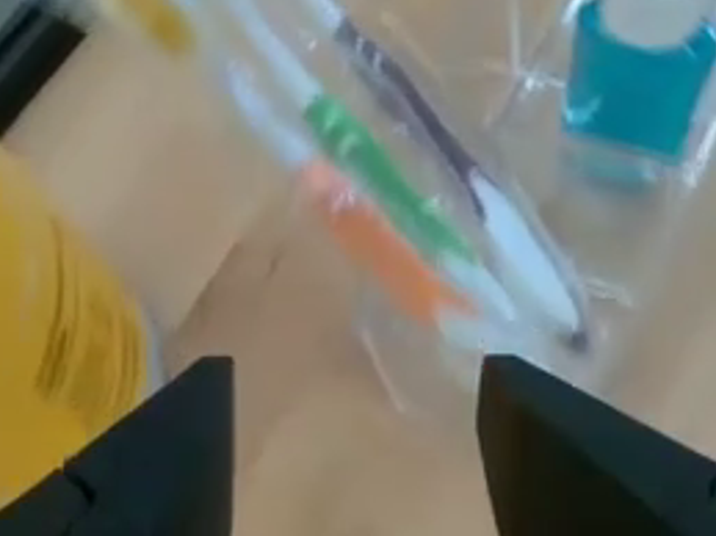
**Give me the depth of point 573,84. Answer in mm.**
About 257 millimeters from the camera.

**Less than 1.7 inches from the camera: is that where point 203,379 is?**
No

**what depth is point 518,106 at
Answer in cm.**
It's roughly 30.6 centimeters from the lens.

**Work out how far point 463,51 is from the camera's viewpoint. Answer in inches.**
12.6 inches.

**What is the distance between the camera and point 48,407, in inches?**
It's about 8.3 inches away.

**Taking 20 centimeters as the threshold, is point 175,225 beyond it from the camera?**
Yes

